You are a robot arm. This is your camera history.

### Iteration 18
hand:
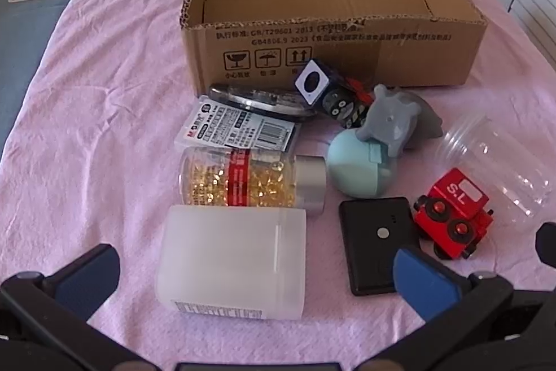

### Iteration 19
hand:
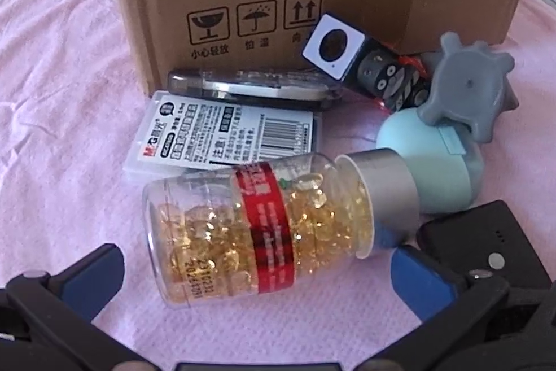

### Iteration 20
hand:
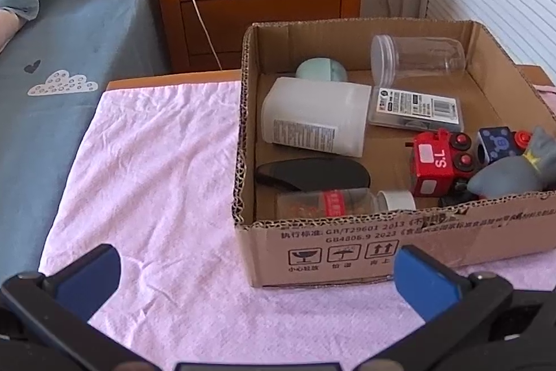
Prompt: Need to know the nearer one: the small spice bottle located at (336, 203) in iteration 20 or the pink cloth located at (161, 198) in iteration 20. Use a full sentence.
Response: Checking the small spice bottle located at (336, 203) in iteration 20 against the pink cloth located at (161, 198) in iteration 20, the one with less depth is the small spice bottle.

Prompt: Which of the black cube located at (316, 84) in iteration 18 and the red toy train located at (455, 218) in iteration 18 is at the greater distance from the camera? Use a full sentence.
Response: Between the red toy train located at (455, 218) in iteration 18 and the black cube located at (316, 84) in iteration 18, the one that lies farther from the camera is the black cube.

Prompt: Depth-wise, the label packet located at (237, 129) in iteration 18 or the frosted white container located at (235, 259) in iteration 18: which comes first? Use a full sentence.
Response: Checking the label packet located at (237, 129) in iteration 18 against the frosted white container located at (235, 259) in iteration 18, the one with less depth is the frosted white container.

